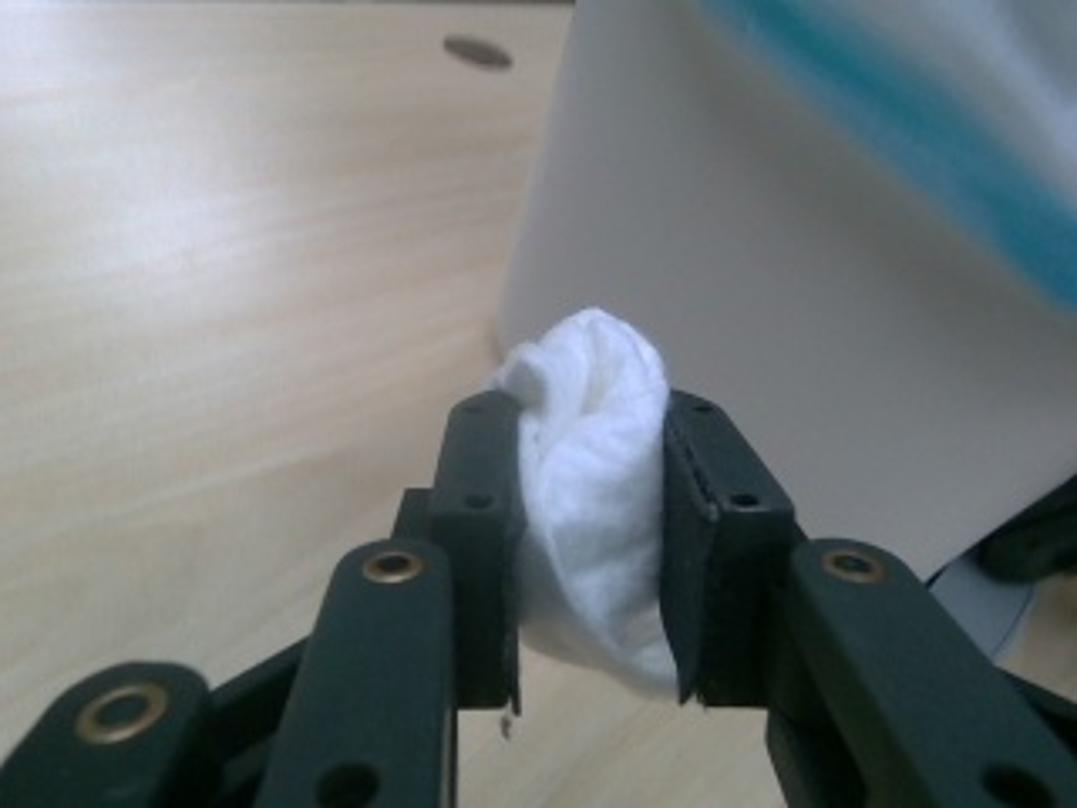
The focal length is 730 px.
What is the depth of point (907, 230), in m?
0.15
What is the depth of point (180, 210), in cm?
29.2
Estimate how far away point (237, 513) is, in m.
0.21
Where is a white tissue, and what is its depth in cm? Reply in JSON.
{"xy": [583, 378], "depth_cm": 10.5}
